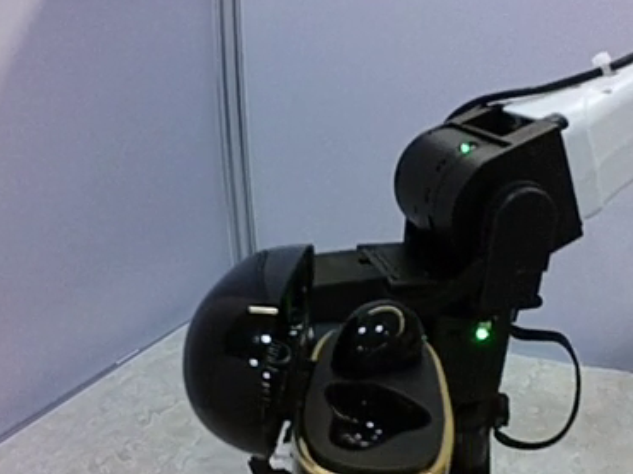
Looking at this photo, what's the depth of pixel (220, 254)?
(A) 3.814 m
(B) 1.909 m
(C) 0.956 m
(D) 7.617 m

(C) 0.956 m

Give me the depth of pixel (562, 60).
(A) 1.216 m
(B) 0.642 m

(B) 0.642 m

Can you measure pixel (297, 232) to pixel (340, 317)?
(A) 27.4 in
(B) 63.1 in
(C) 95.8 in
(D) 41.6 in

(A) 27.4 in

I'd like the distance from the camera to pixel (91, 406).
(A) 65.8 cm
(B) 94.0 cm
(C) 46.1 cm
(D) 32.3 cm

(A) 65.8 cm

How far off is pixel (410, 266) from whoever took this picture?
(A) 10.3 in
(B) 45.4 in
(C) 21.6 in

(A) 10.3 in

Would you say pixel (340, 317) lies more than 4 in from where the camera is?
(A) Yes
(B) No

(A) Yes

